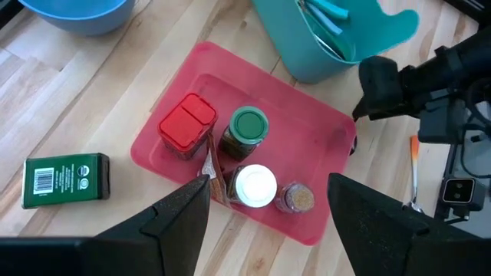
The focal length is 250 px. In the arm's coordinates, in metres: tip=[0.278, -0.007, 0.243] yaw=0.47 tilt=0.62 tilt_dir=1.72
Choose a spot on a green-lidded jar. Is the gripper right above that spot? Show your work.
Green-lidded jar: at (247, 128)
Where the gripper would land: (227, 192)
Gap right in the image ≈ 0.022 m
Gap up in the image ≈ 0.068 m
Image right, in the arm's axes = (cos(yaw), sin(yaw)) = (cos(0.47), sin(0.47)) = (0.892, 0.453)
Image up, in the arm's axes = (-sin(yaw), cos(yaw)) = (-0.453, 0.892)
Move = gap right × image right + gap up × image up = 0.022 × (0.892, 0.453) + 0.068 × (-0.453, 0.892) = (-0.011, 0.071) m
New position = tip + move = (0.278, -0.007) + (-0.011, 0.071) = (0.267, 0.064) m
Distance to move = √((-0.011)² + 0.071²) = 0.072 m
Lined up (within 0.02 m)? 0.072 ≥ 0.02, so no
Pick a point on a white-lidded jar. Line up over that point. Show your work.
White-lidded jar: at (255, 186)
Where the gripper would land: (227, 192)
Gap right in the image ≈ 0.030 m
Gap up in the image ≈ 0.006 m
Image right, in the arm's axes = (cos(yaw), sin(yaw)) = (cos(0.47), sin(0.47)) = (0.892, 0.453)
Image up, in the arm's axes = (-sin(yaw), cos(yaw)) = (-0.453, 0.892)
Move = gap right × image right + gap up × image up = 0.030 × (0.892, 0.453) + 0.006 × (-0.453, 0.892) = (0.024, 0.019) m
New position = tip + move = (0.278, -0.007) + (0.024, 0.019) = (0.302, 0.012) m
Distance to move = √(0.024² + 0.019²) = 0.031 m
Lined up before moving (within 0.02 m)? 0.031 ≥ 0.02, so no
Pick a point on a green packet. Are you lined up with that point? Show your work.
Green packet: at (66, 180)
Where the gripper would land: (227, 192)
Gap right in the image ≈ -0.180 m
Gap up in the image ≈ 0.014 m
Image right, in the arm's axes = (cos(yaw), sin(yaw)) = (cos(0.47), sin(0.47)) = (0.892, 0.453)
Image up, in the arm's axes = (-sin(yaw), cos(yaw)) = (-0.453, 0.892)
Move = gap right × image right + gap up × image up = -0.180 × (0.892, 0.453) + 0.014 × (-0.453, 0.892) = (-0.167, -0.069) m
New position = tip + move = (0.278, -0.007) + (-0.167, -0.069) = (0.111, -0.076) m
Distance to move = √((-0.167)² + (-0.069)²) = 0.181 m
Lined up (within 0.02 m)? 0.181 ≥ 0.02, so no
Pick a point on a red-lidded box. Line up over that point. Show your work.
Red-lidded box: at (186, 125)
Where the gripper would land: (227, 192)
Gap right in the image ≈ -0.043 m
Gap up in the image ≈ 0.075 m
Image right, in the arm's axes = (cos(yaw), sin(yaw)) = (cos(0.47), sin(0.47)) = (0.892, 0.453)
Image up, in the arm's axes = (-sin(yaw), cos(yaw)) = (-0.453, 0.892)
Move = gap right × image right + gap up × image up = -0.043 × (0.892, 0.453) + 0.075 × (-0.453, 0.892) = (-0.072, 0.047) m
New position = tip + move = (0.278, -0.007) + (-0.072, 0.047) = (0.206, 0.040) m
Distance to move = √((-0.072)² + 0.047²) = 0.086 m
Lined up before moving (within 0.02 m)? 0.086 ≥ 0.02, so no
